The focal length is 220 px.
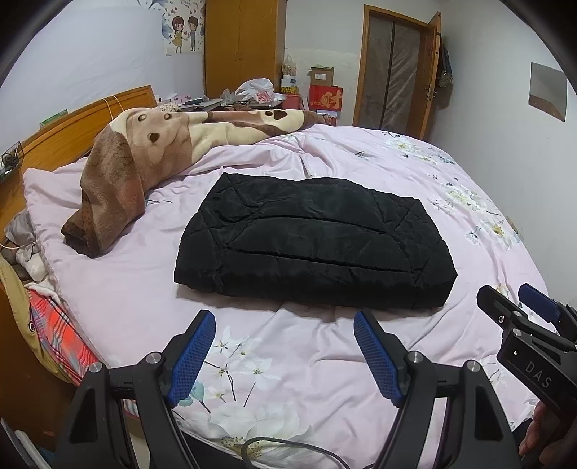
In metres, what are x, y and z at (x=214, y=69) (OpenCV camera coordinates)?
(-0.763, -1.944, 1.681)

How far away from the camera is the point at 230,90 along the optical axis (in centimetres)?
182.7

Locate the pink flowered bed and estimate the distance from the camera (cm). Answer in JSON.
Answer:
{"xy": [144, 299], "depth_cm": 34.8}

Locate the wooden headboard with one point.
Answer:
(72,126)

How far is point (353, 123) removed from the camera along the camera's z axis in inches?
94.99

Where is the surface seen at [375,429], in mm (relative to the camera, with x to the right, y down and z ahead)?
(118, 234, 205)

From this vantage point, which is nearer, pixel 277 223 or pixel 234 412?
pixel 234 412

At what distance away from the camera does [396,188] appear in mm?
648

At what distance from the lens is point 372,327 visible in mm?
95

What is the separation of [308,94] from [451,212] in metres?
2.41

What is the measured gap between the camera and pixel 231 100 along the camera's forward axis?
1.64 m

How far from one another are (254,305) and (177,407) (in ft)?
0.68

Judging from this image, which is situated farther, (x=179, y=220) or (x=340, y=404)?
(x=179, y=220)

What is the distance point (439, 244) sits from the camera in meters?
0.37

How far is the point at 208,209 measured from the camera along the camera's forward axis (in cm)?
46.1

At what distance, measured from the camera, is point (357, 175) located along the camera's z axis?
693 millimetres

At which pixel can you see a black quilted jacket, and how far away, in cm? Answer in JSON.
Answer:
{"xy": [313, 245], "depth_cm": 36.5}

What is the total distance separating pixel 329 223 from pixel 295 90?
2.49 meters

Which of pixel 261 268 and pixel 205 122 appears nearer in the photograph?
pixel 261 268

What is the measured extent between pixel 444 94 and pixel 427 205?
2.32 metres
